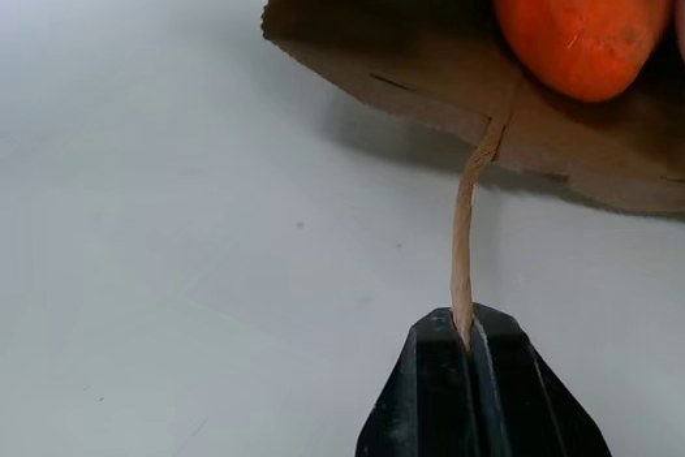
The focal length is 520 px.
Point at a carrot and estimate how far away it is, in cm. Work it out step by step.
Position in the image: (582, 21)
Endpoints: (502, 29), (664, 29)
Apparent span = 664 - 502 = 162 px
Real span ≈ 3.9 cm
Depth = focal length × real span / apparent span = 520 × 3.9 / 162 = 12.5 cm
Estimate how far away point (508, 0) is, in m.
0.126
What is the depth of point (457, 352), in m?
0.076
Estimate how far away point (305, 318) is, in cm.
11.3
